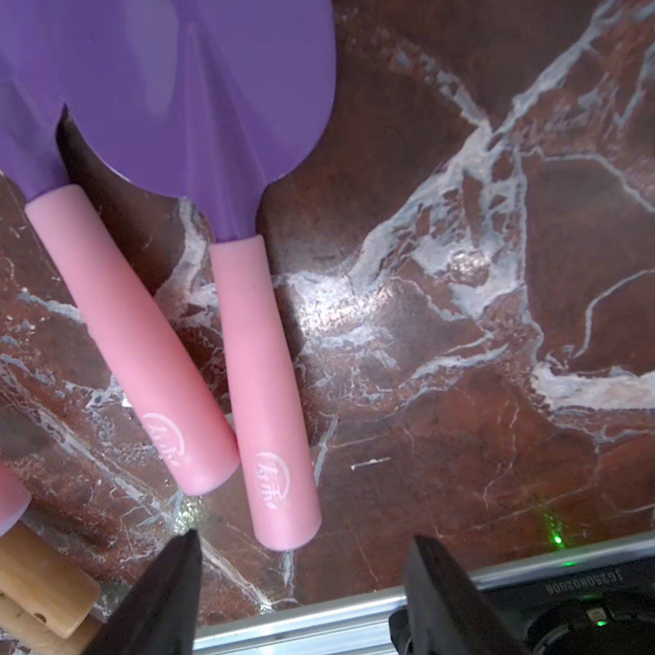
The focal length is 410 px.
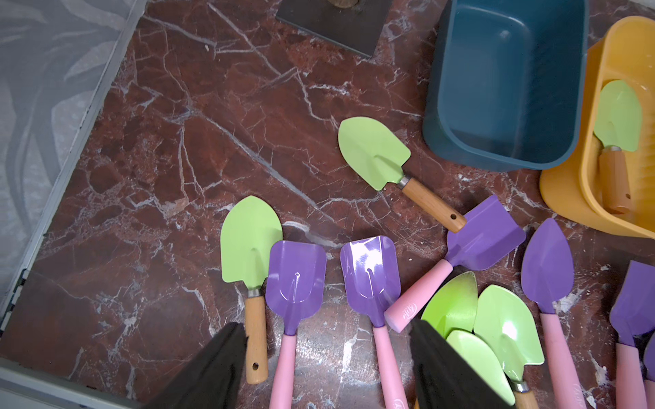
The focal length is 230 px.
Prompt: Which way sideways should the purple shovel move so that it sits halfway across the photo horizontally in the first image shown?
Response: right

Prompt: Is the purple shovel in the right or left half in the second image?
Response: right

